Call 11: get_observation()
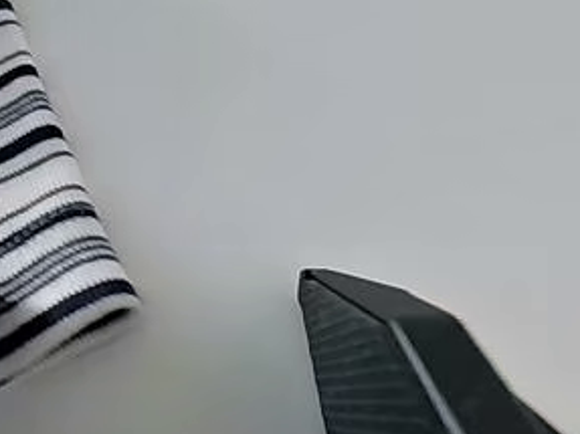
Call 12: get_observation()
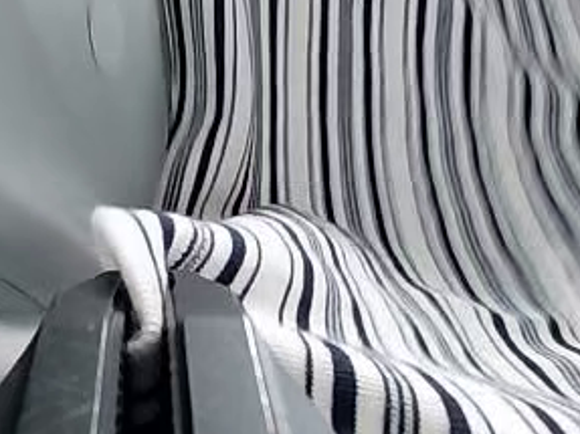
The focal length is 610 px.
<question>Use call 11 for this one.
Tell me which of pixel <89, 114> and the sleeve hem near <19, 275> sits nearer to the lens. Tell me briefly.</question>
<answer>Should be the sleeve hem near <19, 275>.</answer>
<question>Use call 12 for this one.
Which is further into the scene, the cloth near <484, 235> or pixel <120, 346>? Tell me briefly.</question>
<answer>The cloth near <484, 235> sits farther back.</answer>
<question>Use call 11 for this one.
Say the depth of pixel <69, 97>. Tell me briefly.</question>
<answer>Approximately 0.120 m.</answer>
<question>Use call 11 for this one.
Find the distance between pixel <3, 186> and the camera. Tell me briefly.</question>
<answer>About 0.104 m from the camera.</answer>
